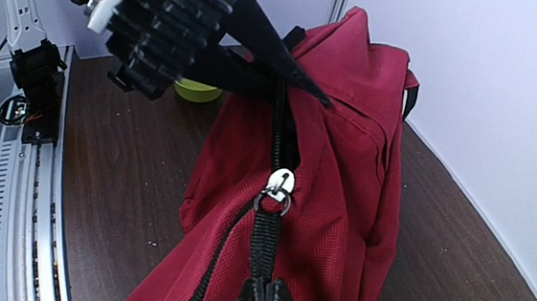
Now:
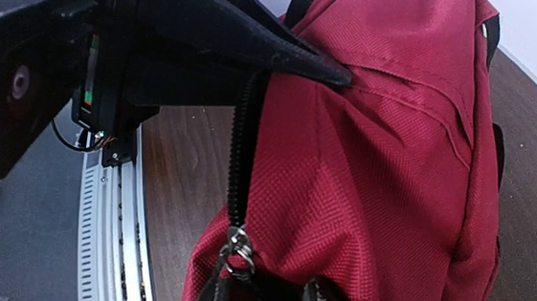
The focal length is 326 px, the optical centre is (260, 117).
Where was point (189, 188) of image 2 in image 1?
[108, 178]
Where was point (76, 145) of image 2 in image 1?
out of view
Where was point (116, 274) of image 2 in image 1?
[27, 251]
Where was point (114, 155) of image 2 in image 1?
[36, 133]
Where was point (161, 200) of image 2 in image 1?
[79, 184]
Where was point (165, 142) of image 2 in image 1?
[87, 132]
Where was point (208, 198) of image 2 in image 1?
[126, 189]
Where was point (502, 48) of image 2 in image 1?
hidden
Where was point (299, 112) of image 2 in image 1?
moved
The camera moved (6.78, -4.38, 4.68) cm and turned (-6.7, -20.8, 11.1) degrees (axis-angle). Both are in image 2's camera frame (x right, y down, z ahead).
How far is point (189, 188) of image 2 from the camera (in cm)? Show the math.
Match in image 1: (108, 178)
Lens distortion: too large to triangulate
Depth by eye ~ 47.1 cm
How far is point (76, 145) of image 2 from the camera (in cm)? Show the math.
Match in image 1: out of view, so can't triangulate
Depth by eye ~ 58.3 cm
